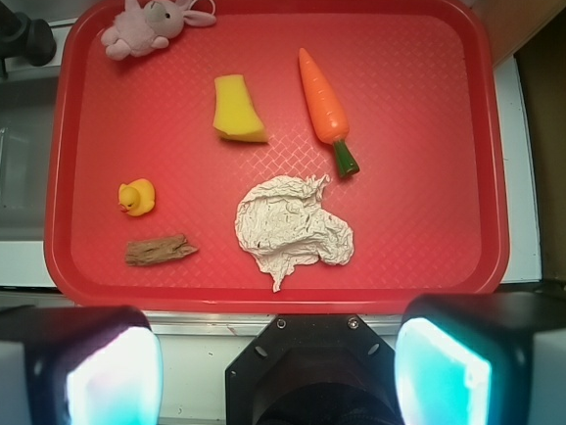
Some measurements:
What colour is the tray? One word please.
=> Red
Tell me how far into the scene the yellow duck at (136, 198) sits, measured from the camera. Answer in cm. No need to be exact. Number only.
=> 29
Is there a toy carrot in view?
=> Yes, there's a toy carrot in the tray.
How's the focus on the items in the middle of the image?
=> Reasonably sharp
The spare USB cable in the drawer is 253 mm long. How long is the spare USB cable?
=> 253 mm
